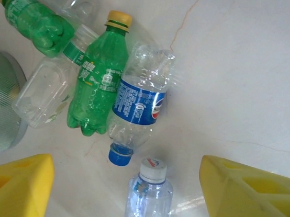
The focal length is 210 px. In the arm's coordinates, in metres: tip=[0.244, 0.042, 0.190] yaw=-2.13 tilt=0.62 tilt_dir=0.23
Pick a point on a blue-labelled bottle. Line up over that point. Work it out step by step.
Blue-labelled bottle: at (138, 103)
Where the gripper would land: (192, 113)
Error right in the picture: about -0.049 m
Error up in the picture: about 0.016 m
Picture right, in the arm's axes = (cos(yaw), sin(yaw)) = (cos(-2.13), sin(-2.13)) = (-0.531, -0.848)
Picture up, in the arm's axes = (-sin(yaw), cos(yaw)) = (0.848, -0.531)
Move = error right * picture right + error up * picture up = -0.049 * (-0.531, -0.848) + 0.016 * (0.848, -0.531) = (0.040, 0.033) m
New position = tip + move = (0.244, 0.042) + (0.040, 0.033) = (0.284, 0.075) m
Distance to move = sqrt(0.040^2 + 0.033^2) = 0.052 m
Lined up before moving (within 0.02 m)? 0.052 >= 0.02, so no
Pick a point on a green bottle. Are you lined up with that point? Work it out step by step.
Green bottle: at (96, 85)
Where the gripper would land: (192, 113)
Error right in the picture: about -0.102 m
Error up in the picture: about 0.033 m
Picture right, in the arm's axes = (cos(yaw), sin(yaw)) = (cos(-2.13), sin(-2.13)) = (-0.531, -0.848)
Picture up, in the arm's axes = (-sin(yaw), cos(yaw)) = (0.848, -0.531)
Move = error right * picture right + error up * picture up = -0.102 * (-0.531, -0.848) + 0.033 * (0.848, -0.531) = (0.082, 0.069) m
New position = tip + move = (0.244, 0.042) + (0.082, 0.069) = (0.326, 0.111) m
Distance to move = sqrt(0.082^2 + 0.069^2) = 0.107 m
Lined up (within 0.02 m)? 0.107 >= 0.02, so no
